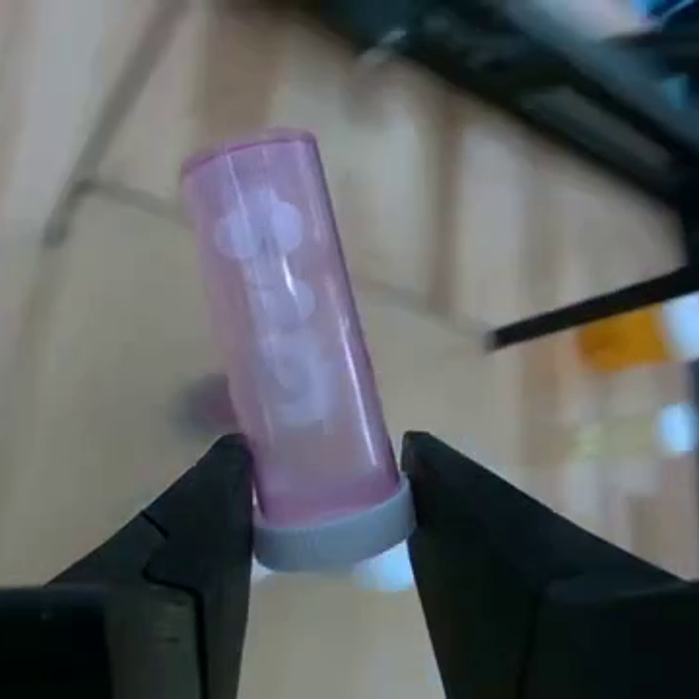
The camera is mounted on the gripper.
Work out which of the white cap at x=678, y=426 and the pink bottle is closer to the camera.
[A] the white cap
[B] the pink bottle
[B]
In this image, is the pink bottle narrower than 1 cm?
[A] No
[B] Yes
[A]
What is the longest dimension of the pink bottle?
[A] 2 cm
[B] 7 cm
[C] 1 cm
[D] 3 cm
[B]
